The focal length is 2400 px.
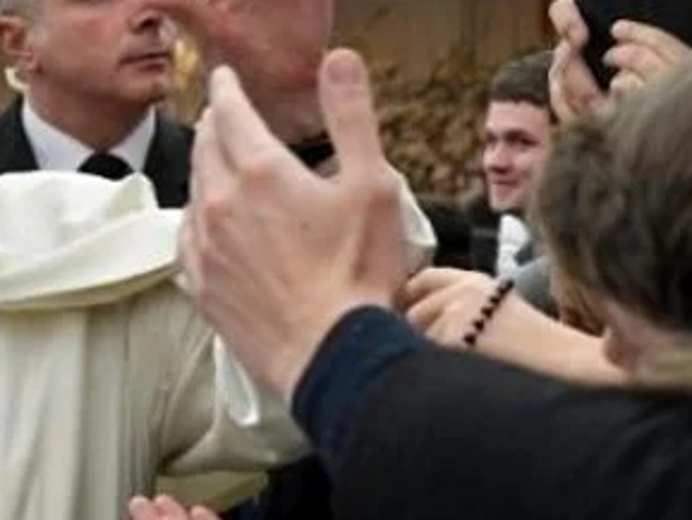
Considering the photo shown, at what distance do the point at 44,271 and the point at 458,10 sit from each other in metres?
7.06

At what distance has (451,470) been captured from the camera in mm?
1045

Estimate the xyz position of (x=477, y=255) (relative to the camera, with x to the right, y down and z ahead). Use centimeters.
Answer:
(25, -1, 456)

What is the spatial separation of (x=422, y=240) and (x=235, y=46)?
1.10 feet

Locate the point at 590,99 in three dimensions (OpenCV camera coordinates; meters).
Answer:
(0.21, -0.14, 2.09)

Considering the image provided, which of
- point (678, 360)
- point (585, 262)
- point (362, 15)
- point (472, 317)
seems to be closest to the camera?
point (678, 360)

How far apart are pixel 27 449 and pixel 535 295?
548mm

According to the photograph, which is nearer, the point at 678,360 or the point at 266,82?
the point at 678,360

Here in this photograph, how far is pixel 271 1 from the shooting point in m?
1.76

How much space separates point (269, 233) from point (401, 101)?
7.67 m

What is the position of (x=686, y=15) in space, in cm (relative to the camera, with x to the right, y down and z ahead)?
(31, -22, 217)

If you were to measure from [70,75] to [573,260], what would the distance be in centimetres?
255

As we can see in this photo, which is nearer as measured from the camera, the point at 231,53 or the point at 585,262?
the point at 585,262

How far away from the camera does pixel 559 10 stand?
214 cm

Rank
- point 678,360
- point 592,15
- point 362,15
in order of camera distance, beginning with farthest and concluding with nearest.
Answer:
1. point 362,15
2. point 592,15
3. point 678,360

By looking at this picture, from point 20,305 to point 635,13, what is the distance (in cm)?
61

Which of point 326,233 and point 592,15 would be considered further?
point 592,15

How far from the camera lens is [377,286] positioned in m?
1.20

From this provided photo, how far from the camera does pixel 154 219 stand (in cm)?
216

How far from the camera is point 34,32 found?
390 centimetres

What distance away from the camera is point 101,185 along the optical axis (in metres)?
2.25

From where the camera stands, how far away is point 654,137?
124 centimetres

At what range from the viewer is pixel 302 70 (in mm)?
1770
